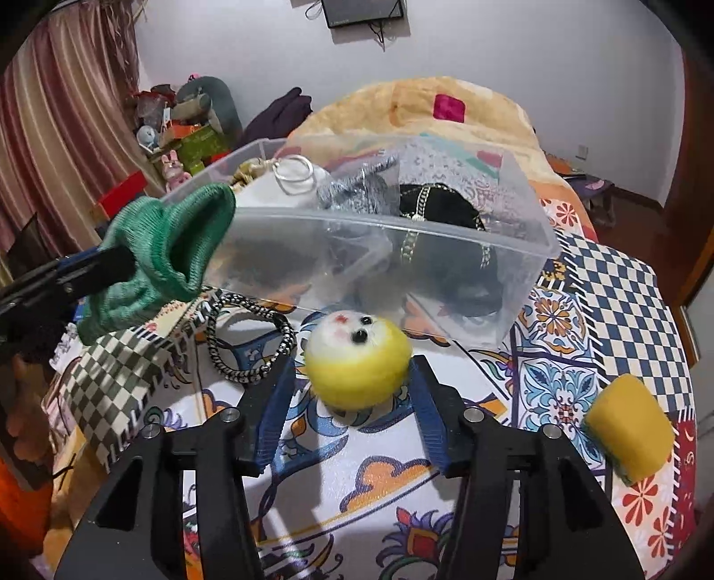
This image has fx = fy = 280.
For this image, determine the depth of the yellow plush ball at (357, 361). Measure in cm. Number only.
10.6
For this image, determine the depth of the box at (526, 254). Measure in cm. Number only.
9.1
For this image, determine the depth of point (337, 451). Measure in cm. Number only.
11.4
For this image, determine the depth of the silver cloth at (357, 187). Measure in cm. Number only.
14.4
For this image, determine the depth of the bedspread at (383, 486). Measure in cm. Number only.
9.9
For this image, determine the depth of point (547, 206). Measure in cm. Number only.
32.6
